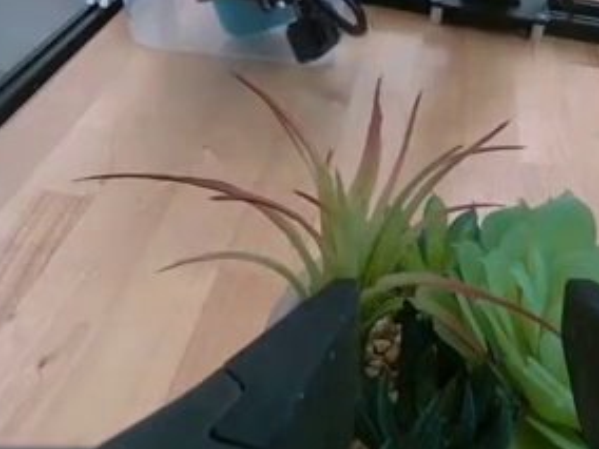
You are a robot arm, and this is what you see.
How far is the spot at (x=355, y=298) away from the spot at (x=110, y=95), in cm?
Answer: 49.0 centimetres
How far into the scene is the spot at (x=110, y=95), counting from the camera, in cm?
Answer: 55.3 centimetres
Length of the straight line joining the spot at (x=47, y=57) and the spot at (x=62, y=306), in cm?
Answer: 27.0 centimetres
